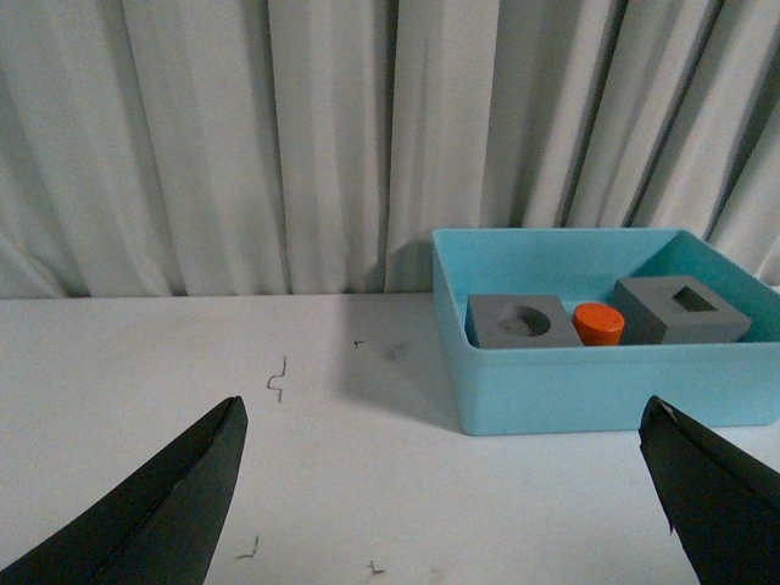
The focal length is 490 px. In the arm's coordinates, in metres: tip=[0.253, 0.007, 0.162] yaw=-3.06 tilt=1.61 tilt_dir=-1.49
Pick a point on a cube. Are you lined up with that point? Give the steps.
Cube: at (667, 310)
Going straight down, the gripper lands: below the image
Gap right in the image ≈ 0.265 m
Gap up in the image ≈ 0.330 m
Image right, in the arm's axes = (cos(yaw), sin(yaw)) = (cos(-3.06), sin(-3.06)) = (-0.997, -0.082)
Image up, in the arm's axes = (-sin(yaw), cos(yaw)) = (0.082, -0.997)
Move = gap right × image right + gap up × image up = 0.265 × (-0.997, -0.082) + 0.330 × (0.082, -0.997) = (-0.237, -0.351) m
Target = tip + move = (0.253, 0.007) + (-0.237, -0.351) = (0.016, -0.344) m
Distance to move = √((-0.237)² + (-0.351)²) = 0.424 m
Lined up (within 0.02 m)? 0.424 ≥ 0.02, so no
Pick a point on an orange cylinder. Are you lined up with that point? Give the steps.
Orange cylinder: at (600, 323)
Going straight down, the gripper lands: below the image
Gap right in the image ≈ 0.198 m
Gap up in the image ≈ 0.319 m
Image right, in the arm's axes = (cos(yaw), sin(yaw)) = (cos(-3.06), sin(-3.06)) = (-0.997, -0.082)
Image up, in the arm's axes = (-sin(yaw), cos(yaw)) = (0.082, -0.997)
Move = gap right × image right + gap up × image up = 0.198 × (-0.997, -0.082) + 0.319 × (0.082, -0.997) = (-0.171, -0.334) m
Target = tip + move = (0.253, 0.007) + (-0.171, -0.334) = (0.082, -0.327) m
Distance to move = √((-0.171)² + (-0.334)²) = 0.375 m
Lined up (within 0.02 m)? 0.375 ≥ 0.02, so no
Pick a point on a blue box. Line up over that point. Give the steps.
Blue box: at (538, 389)
Going straight down, the gripper lands: below the image
Gap right in the image ≈ 0.119 m
Gap up in the image ≈ 0.236 m
Image right, in the arm's axes = (cos(yaw), sin(yaw)) = (cos(-3.06), sin(-3.06)) = (-0.997, -0.082)
Image up, in the arm's axes = (-sin(yaw), cos(yaw)) = (0.082, -0.997)
Move = gap right × image right + gap up × image up = 0.119 × (-0.997, -0.082) + 0.236 × (0.082, -0.997) = (-0.099, -0.245) m
Target = tip + move = (0.253, 0.007) + (-0.099, -0.245) = (0.154, -0.238) m
Distance to move = √((-0.099)² + (-0.245)²) = 0.264 m
Lined up before moving (within 0.02 m)? 0.264 ≥ 0.02, so no
